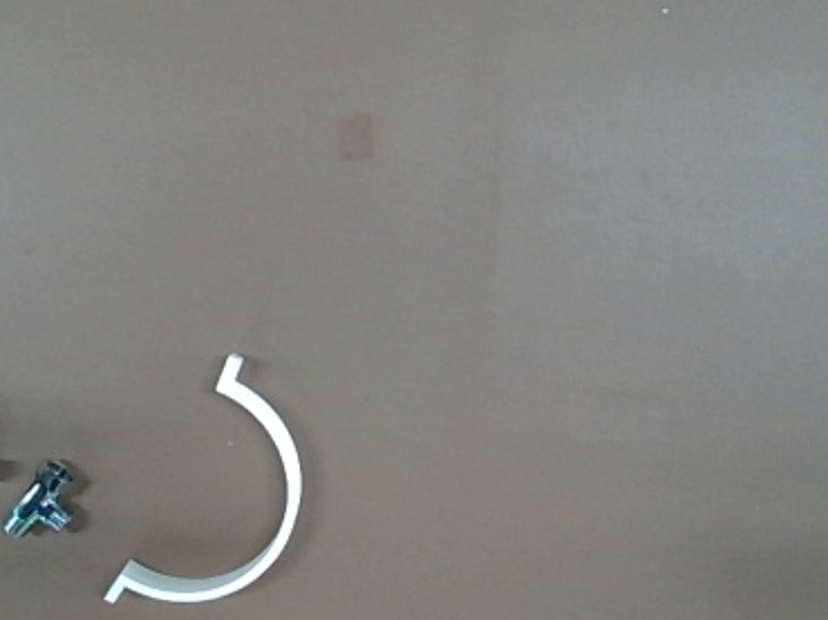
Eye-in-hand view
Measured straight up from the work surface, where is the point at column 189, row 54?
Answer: 0.0 cm.
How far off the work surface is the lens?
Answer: 58.8 cm.
